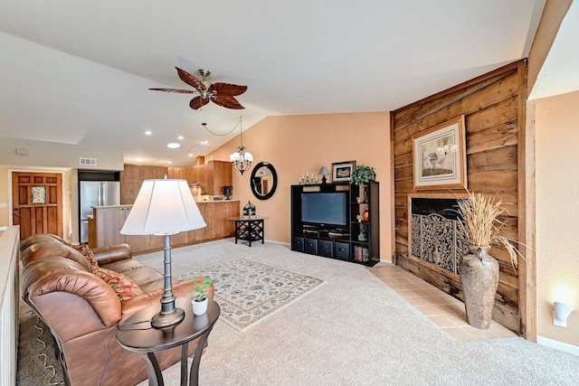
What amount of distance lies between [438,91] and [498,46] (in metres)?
1.15

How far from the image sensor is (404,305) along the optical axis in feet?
8.84

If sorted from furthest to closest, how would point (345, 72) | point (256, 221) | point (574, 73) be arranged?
point (256, 221) → point (345, 72) → point (574, 73)

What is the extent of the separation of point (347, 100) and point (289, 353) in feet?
11.1

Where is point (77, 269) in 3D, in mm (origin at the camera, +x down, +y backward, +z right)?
(469, -1486, -1293)

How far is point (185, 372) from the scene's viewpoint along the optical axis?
135cm

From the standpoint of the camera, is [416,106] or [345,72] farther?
[416,106]

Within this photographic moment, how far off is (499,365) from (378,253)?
2.59 meters

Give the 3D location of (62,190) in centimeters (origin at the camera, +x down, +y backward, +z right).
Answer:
(-7, -657, -611)

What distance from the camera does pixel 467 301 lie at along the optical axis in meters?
2.31

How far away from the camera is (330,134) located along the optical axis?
509 cm

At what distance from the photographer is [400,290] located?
10.2ft

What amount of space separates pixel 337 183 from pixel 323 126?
1.39 metres

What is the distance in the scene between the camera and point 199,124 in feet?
19.3

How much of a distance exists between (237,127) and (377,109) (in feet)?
12.3

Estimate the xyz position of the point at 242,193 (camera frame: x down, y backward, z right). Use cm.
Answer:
(3, -699, -134)

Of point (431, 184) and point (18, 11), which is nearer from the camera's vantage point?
point (18, 11)

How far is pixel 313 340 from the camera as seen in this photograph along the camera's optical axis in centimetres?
209

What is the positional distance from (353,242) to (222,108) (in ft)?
12.8

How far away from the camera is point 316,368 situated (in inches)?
69.6

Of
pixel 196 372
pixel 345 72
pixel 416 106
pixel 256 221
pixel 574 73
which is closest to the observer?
pixel 196 372

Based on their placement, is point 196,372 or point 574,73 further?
point 574,73

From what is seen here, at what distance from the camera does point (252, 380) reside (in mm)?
1660
